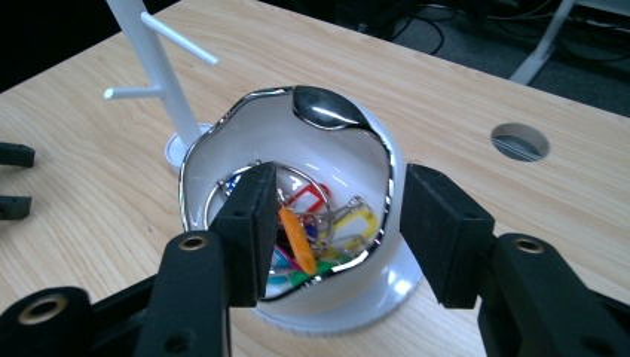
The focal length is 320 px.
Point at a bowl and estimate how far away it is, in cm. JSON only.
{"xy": [352, 223], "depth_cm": 21.1}
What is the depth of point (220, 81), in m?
0.391
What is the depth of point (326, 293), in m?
0.152
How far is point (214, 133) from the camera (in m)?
0.210
